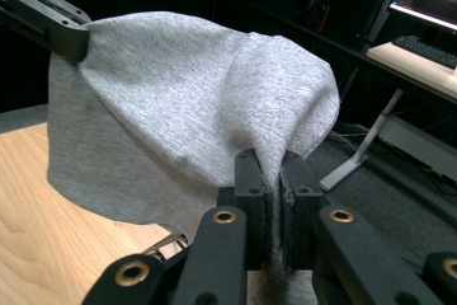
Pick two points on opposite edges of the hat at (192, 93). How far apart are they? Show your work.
Physical span ≈ 13.5 cm
Opposite edges: (163, 222), (209, 22)
Span in the image = √((209 − 163)² + (222 − 22)²) = 205 px
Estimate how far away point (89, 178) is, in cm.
19.0
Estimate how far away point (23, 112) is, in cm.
137.2
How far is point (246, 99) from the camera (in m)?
0.130
